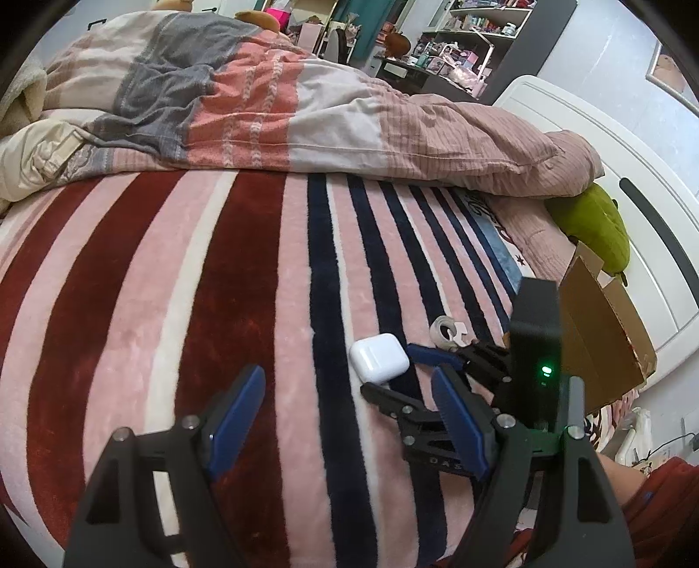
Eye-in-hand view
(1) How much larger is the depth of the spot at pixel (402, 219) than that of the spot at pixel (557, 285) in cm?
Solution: 29 cm.
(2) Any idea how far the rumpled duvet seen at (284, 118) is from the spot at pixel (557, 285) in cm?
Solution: 39 cm.
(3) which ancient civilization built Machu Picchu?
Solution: The Inca
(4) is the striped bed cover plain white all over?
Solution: No, it has dark red, pink, navy and white stripes.
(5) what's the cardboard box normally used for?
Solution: It's normally used for storing or shipping things.
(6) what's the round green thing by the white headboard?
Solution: It looks like a green cushion or plush toy.
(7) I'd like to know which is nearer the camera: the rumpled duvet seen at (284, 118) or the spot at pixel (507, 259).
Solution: The rumpled duvet seen at (284, 118).
